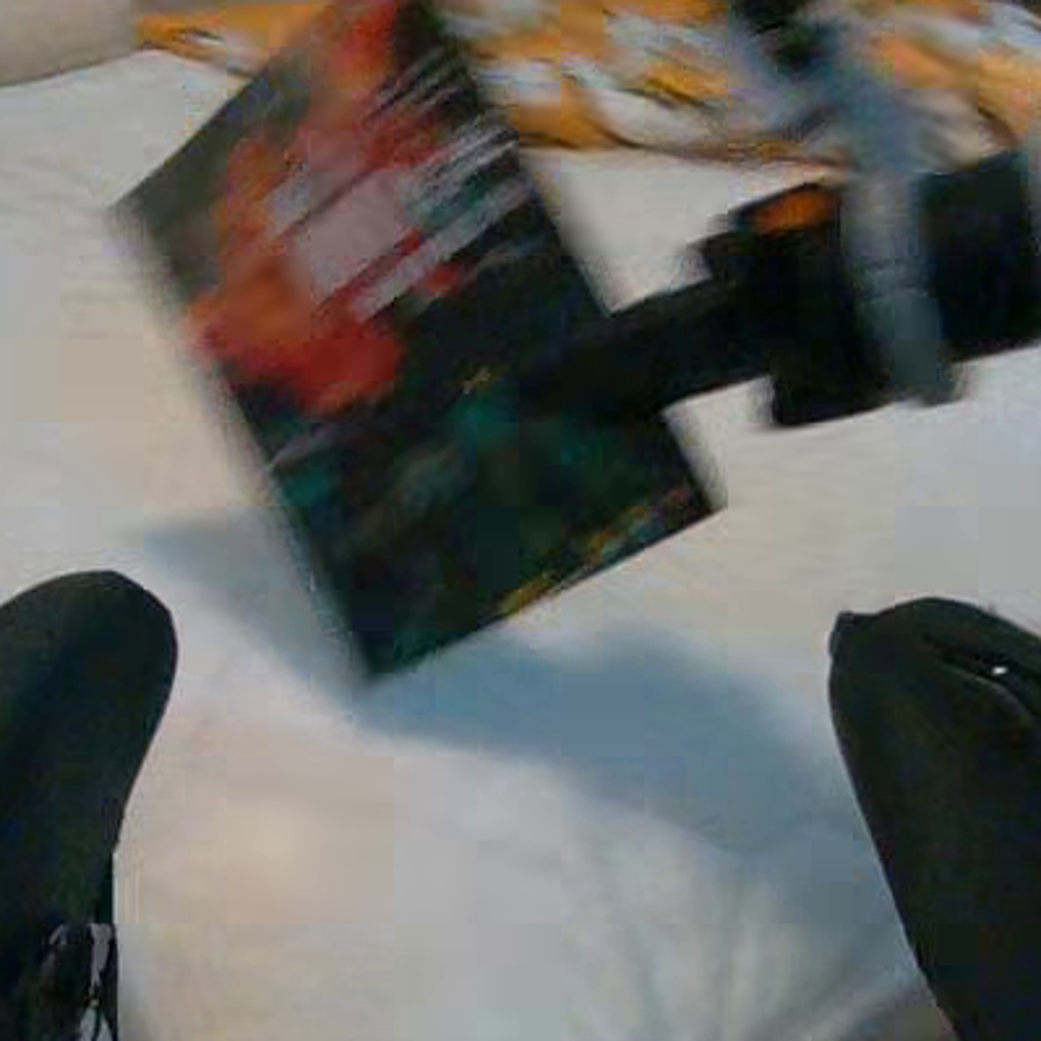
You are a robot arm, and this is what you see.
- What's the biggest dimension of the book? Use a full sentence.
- Judging from the image, the book is about 193mm long.
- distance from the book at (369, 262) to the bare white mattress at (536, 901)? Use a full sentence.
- Going straight from the book at (369, 262) to the bare white mattress at (536, 901) covers 216mm.
